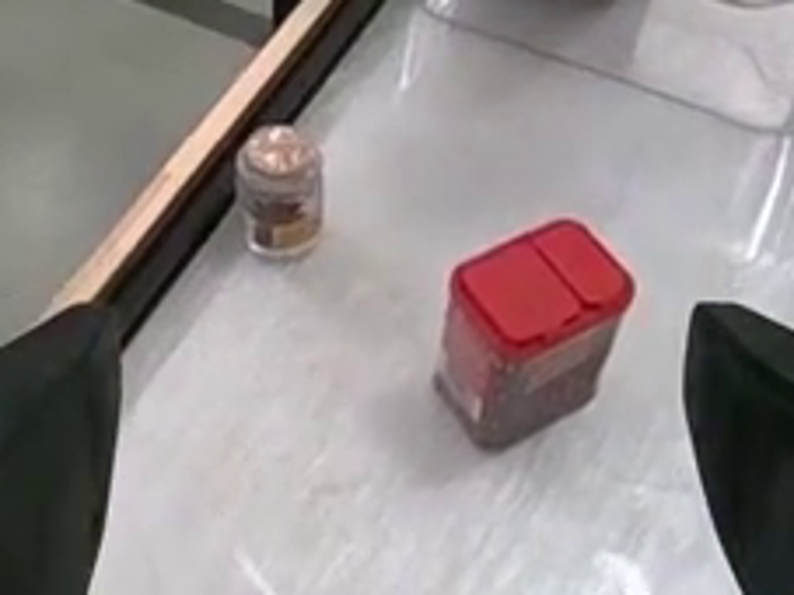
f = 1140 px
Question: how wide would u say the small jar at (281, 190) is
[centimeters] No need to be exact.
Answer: 4 cm

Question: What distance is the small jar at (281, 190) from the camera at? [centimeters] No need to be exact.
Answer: 52 cm

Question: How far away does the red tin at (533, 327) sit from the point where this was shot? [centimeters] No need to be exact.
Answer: 43 cm

